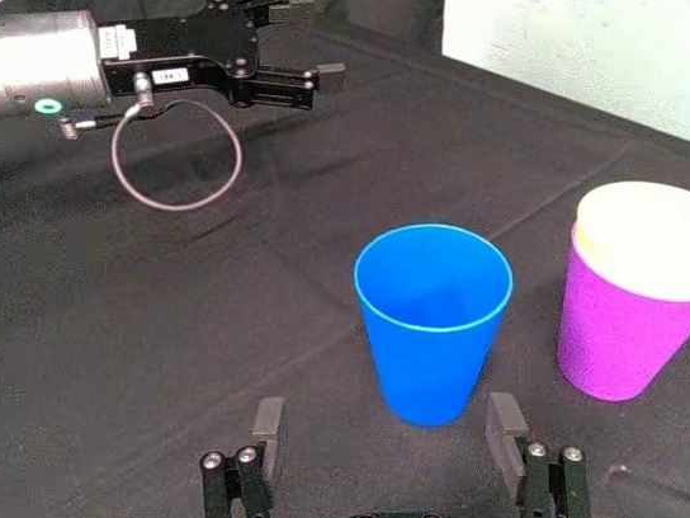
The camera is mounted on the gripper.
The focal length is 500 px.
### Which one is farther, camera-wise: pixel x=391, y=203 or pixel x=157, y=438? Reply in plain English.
Pixel x=391, y=203, I'd say.

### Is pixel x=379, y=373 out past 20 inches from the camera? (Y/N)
N

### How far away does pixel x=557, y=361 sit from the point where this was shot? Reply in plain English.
Maybe 10.4 inches.

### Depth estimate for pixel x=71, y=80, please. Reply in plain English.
Approximately 11.5 inches.

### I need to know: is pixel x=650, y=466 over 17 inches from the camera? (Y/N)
N

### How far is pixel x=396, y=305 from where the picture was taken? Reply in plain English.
It's about 9.7 inches away.

